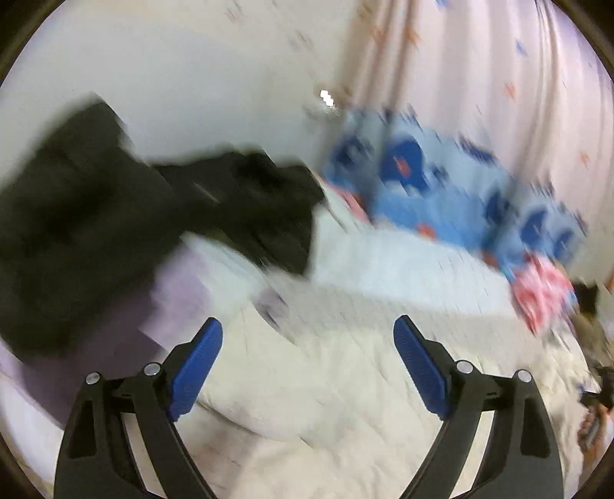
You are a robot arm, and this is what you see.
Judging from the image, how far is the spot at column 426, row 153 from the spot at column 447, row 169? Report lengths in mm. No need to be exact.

~119 millimeters

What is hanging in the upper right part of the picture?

a curtain

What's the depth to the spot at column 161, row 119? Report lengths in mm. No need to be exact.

I'd estimate 563 millimeters.

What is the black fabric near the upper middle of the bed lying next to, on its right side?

white fabric

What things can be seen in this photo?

gripper fingers, bed, curtain, wall, black fabric, purple fabric, white fabric, pink fabric

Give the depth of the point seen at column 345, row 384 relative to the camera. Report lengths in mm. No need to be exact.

The camera is 373 millimeters from the point seen at column 345, row 384.

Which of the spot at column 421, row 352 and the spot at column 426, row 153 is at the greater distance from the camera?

The spot at column 426, row 153 is deeper.

